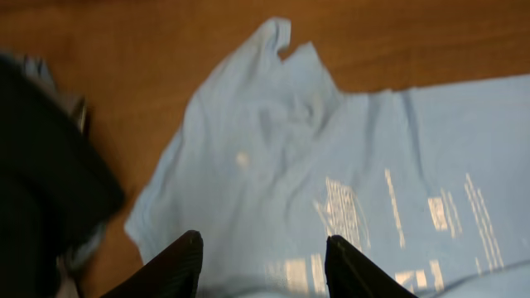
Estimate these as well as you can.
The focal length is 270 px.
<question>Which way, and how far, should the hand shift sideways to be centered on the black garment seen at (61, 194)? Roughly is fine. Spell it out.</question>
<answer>Sixteen centimetres to the left.</answer>
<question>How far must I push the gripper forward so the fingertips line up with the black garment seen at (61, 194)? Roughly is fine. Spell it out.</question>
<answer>Ten centimetres.</answer>
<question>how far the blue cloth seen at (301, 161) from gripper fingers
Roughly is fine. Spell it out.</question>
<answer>Twenty-five centimetres.</answer>
